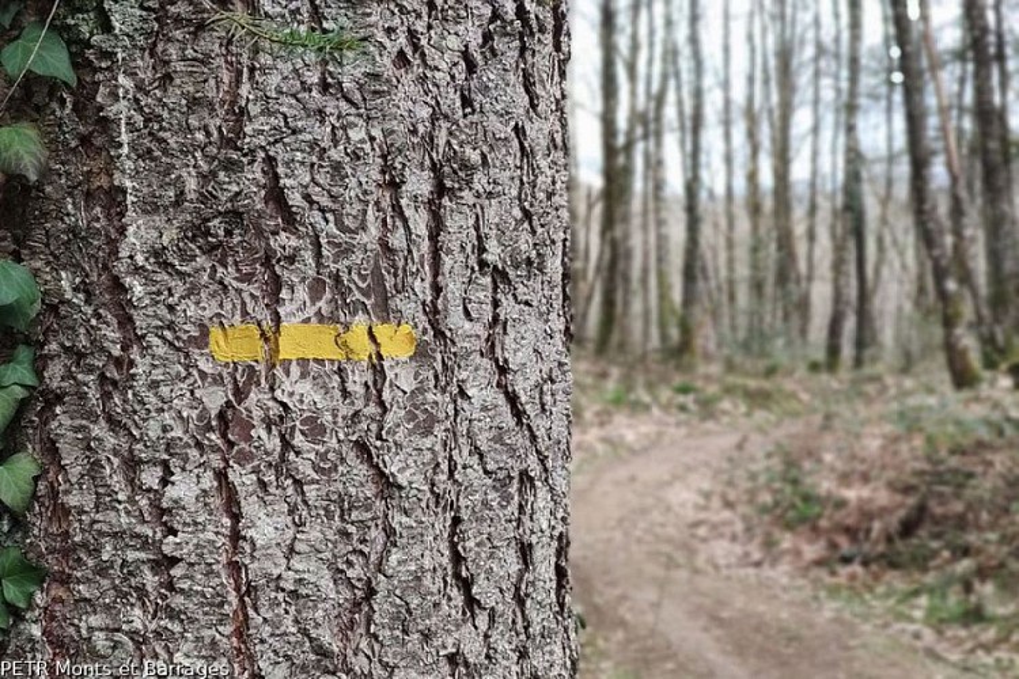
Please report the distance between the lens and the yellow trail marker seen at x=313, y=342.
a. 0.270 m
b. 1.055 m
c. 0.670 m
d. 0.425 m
c. 0.670 m
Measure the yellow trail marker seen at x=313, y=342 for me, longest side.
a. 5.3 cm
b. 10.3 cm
b. 10.3 cm
